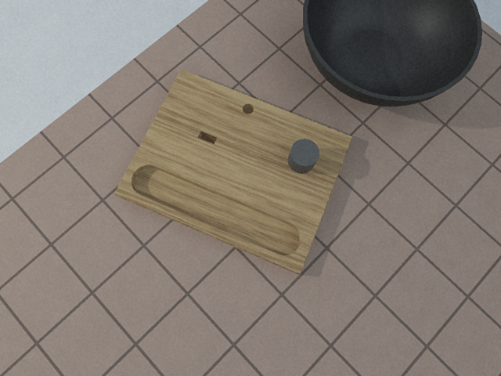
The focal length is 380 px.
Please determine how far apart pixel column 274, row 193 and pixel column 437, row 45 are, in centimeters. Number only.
18
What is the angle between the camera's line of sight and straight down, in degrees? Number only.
15
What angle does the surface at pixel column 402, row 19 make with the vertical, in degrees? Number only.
52
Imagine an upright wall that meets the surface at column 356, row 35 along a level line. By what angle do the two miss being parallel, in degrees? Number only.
89
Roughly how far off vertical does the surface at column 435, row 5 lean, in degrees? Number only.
30
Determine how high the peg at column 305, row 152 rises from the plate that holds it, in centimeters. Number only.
2
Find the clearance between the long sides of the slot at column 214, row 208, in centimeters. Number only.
2
